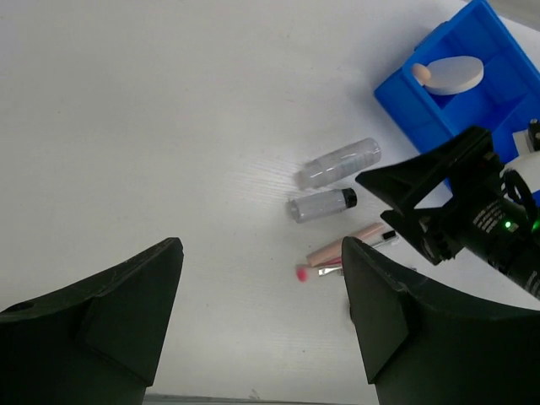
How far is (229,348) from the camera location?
439 millimetres

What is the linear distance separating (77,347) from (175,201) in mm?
380

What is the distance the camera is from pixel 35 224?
15.56 inches

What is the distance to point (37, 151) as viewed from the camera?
402 millimetres

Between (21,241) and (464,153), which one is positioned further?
(21,241)

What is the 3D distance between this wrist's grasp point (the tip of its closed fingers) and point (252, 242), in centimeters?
31.2

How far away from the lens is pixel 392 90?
1.606 ft

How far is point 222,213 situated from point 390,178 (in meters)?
0.227

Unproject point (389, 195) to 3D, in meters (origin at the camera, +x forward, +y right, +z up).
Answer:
(0.312, 0.111, 0.011)

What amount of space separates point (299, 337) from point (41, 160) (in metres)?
0.407

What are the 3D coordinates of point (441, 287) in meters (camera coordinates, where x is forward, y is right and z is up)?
(0.086, 0.045, -0.021)

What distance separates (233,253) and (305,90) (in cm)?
26.5

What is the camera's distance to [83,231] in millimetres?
408

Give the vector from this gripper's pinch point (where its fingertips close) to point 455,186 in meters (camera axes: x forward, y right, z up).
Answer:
(0.151, 0.173, 0.035)

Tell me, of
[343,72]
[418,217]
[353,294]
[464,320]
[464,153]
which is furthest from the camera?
[343,72]

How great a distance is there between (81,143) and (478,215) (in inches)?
17.70

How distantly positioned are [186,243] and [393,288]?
0.381m

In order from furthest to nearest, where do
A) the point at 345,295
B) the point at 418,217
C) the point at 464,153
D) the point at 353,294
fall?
1. the point at 345,295
2. the point at 418,217
3. the point at 464,153
4. the point at 353,294

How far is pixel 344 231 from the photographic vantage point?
0.495 metres

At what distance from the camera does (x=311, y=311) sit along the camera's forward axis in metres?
0.471

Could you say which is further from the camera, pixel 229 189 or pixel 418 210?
pixel 229 189

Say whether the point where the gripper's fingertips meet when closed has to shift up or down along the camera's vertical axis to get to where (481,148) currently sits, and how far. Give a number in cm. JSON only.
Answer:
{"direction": "up", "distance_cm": 6.7}

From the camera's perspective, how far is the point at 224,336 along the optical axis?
1.441ft

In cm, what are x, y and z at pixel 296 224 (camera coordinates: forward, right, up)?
(47.7, 3.5, -2.5)

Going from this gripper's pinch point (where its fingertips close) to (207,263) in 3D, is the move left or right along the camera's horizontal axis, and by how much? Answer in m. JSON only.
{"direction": "left", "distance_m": 0.080}

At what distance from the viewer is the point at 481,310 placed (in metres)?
0.065
